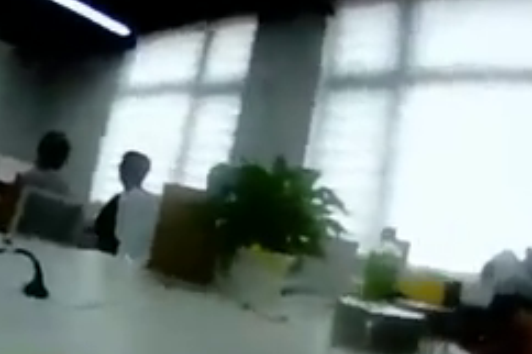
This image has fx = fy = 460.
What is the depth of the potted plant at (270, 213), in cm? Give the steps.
Actual size: about 34.0 cm
Edge pixels: (220, 266), (311, 171)
Apparent size = sqrt((311 - 220)^2 + (266 - 171)^2) = 132 px
Distance = focal length * actual size / apparent size = 460 * 34.0 / 132 = 118.5 cm
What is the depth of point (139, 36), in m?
4.625
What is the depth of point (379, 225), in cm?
262.0
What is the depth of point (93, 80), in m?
4.958
